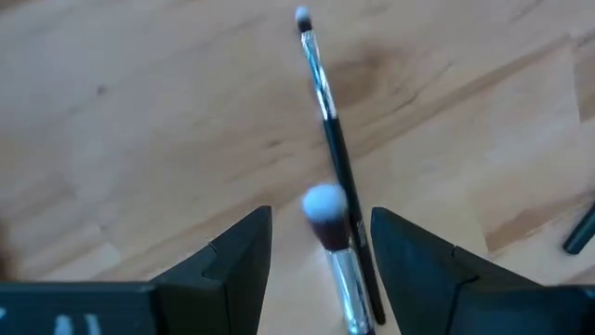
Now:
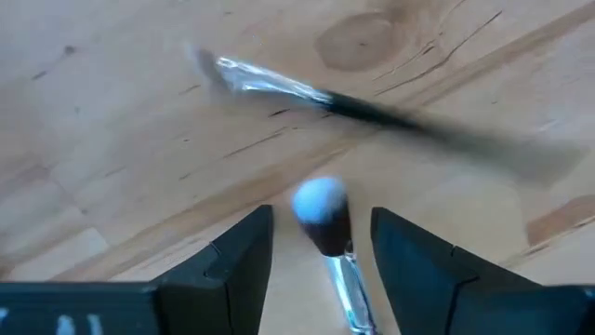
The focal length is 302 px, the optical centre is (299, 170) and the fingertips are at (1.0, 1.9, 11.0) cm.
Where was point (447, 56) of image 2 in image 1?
[414, 96]
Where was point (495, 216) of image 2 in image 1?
[459, 227]
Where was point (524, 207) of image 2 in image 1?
[480, 219]
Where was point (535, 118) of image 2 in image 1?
[484, 146]
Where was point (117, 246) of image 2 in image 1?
[131, 258]
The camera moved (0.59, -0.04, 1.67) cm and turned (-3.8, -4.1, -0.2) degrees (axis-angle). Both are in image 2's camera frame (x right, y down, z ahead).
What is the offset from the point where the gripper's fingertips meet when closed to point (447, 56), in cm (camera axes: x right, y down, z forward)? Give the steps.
Match in image 1: (414, 96)
Lens distortion: small
Corrected for the turn = (414, 96) rotated by (3.8, 4.1, 0.2) degrees = (442, 72)
Disparity in y = 72 − 56 = 16 px
Pixels from centre = 72 − 170 = -98 px
Depth = (focal length × move down − pixels from centre × move ahead) ÷ disparity = (302 × (-0.04) − (-98) × 1.67) ÷ 16 = (-12.08 − (-163.66)) ÷ 16 = 151.58 ÷ 16 = 9.5 cm
Right of the camera = (x − centre x) × depth ÷ focal length = (447 − 299) × 9.5 ÷ 302 = 4.7 cm
Down from the camera = (y − centre y) × depth ÷ focal length = (56 − 170) × 9.5 ÷ 302 = -3.6 cm
From the fingertips = (right, down, depth) − fingertips = (4.7, -3.6, 9.5) − (1.0, 1.9, 11.0) = (3.7, -5.5, -1.5) cm
If I closed now, would that point be between the fingertips? no
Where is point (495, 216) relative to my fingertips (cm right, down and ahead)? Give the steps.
Match in image 1: (459, 227)
Lens distortion: small, but the parallax is too slight for a reliable depth
Depth ≈ 11.4 cm
Right of the camera = (x − centre x) × depth ÷ focal length = (495 − 299) × 11.4 ÷ 302 = 7.4 cm
Down from the camera = (y − centre y) × depth ÷ focal length = (216 − 170) × 11.4 ÷ 302 = 1.7 cm
From the fingertips = (right, down, depth) − fingertips = (7.4, 1.7, 11.4) − (1.0, 1.9, 11.0) = (6.4, -0.2, 0.4) cm
If I closed now, would that point be between the fingertips? no
